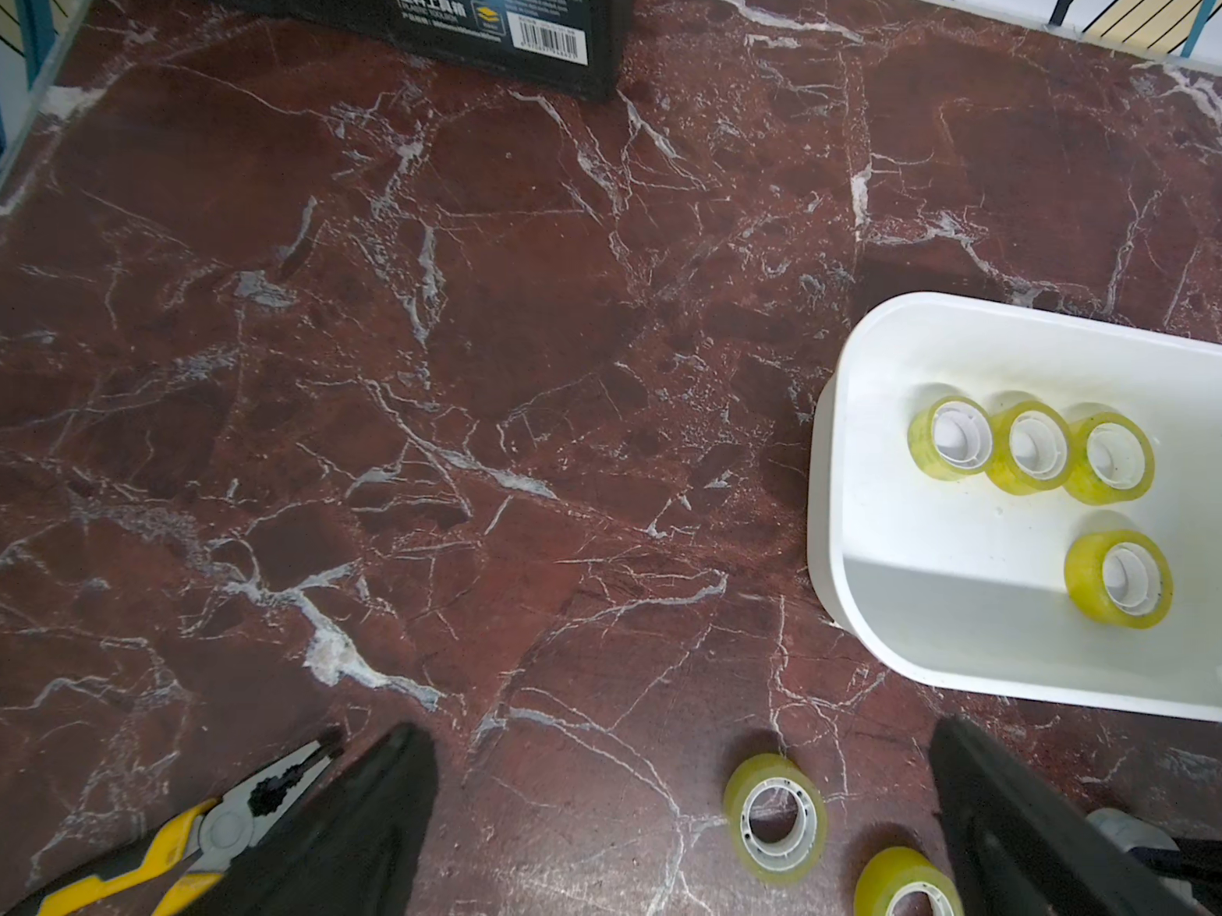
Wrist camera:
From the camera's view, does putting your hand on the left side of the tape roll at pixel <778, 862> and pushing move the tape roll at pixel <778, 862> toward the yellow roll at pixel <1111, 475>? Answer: Yes.
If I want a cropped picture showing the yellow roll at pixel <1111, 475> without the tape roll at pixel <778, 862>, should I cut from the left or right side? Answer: Left.
